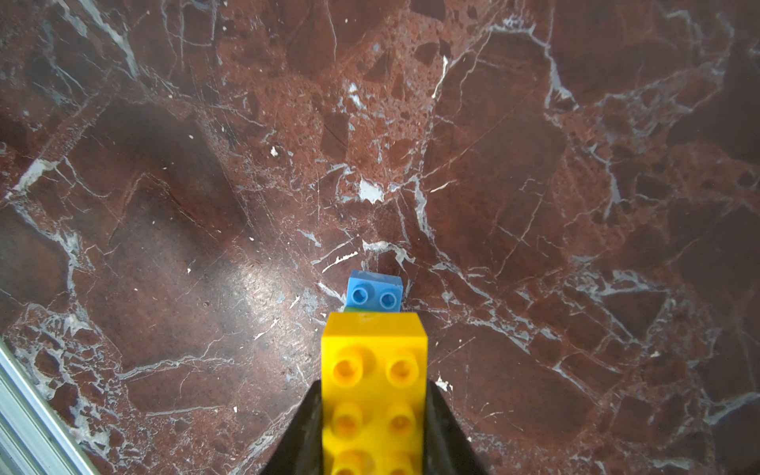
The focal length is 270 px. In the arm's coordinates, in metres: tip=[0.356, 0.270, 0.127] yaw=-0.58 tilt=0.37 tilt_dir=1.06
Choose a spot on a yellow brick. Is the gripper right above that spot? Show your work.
Yellow brick: pixel (373, 345)
Spot straight below the gripper: (372, 392)
Offset right in the picture: about 0.001 m
Offset up in the picture: about 0.022 m
Picture right, in the arm's axes = (cos(yaw), sin(yaw)) = (cos(-0.58), sin(-0.58)) = (0.836, -0.548)
Picture up, in the arm's axes = (-sin(yaw), cos(yaw)) = (0.548, 0.836)
Move = offset right * picture right + offset up * picture up = 0.001 * (0.836, -0.548) + 0.022 * (0.548, 0.836) = (0.013, 0.018) m
Goal = tip + move = (0.356, 0.270) + (0.013, 0.018) = (0.369, 0.288) m
Distance to move = sqrt(0.013^2 + 0.018^2) = 0.022 m
Lined up (within 0.02 m)? 0.022 >= 0.02, so no
